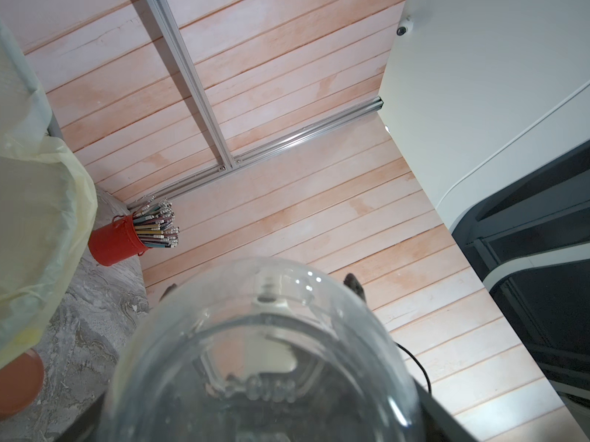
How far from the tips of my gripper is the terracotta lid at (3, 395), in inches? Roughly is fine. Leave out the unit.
16
